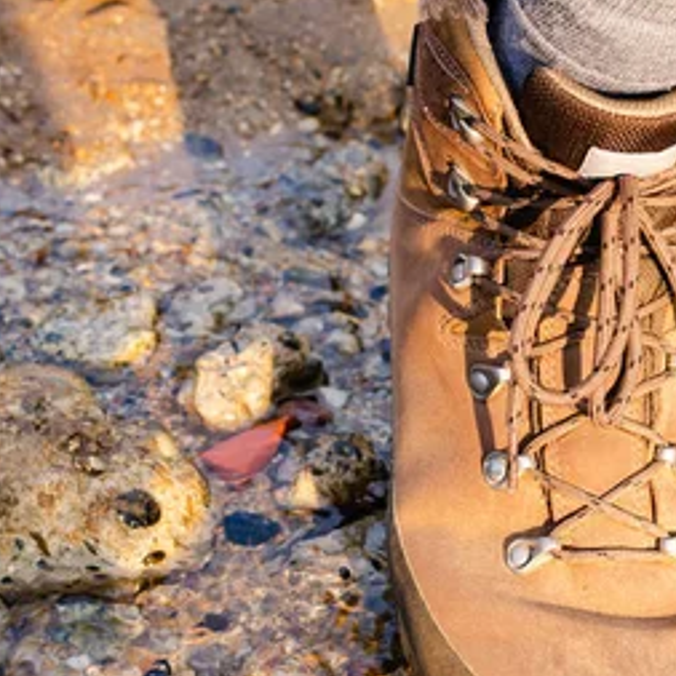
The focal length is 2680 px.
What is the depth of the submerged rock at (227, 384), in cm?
93.3
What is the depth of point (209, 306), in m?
0.990
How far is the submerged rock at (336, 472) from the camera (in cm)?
90.2
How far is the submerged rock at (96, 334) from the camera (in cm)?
96.0
